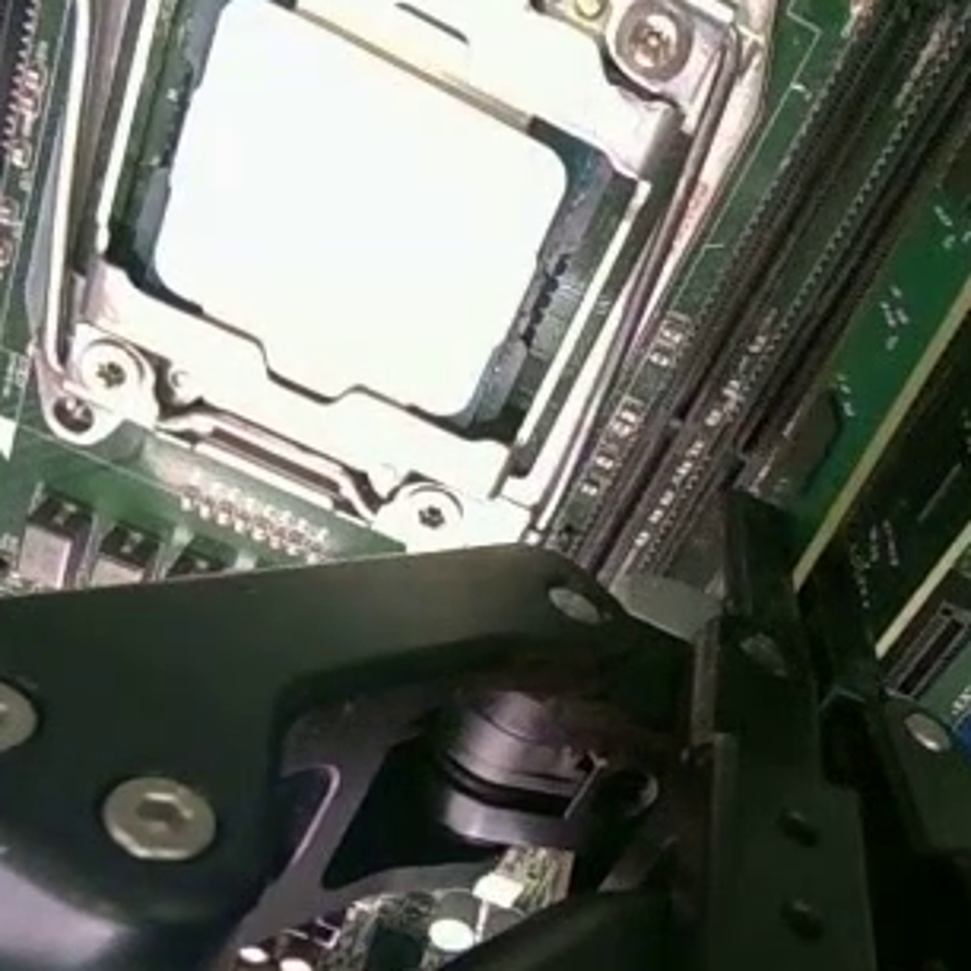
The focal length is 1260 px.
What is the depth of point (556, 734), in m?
0.112
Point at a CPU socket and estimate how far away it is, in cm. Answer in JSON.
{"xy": [414, 144], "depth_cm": 14.6}
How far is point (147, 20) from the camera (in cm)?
14.2
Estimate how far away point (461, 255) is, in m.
0.154
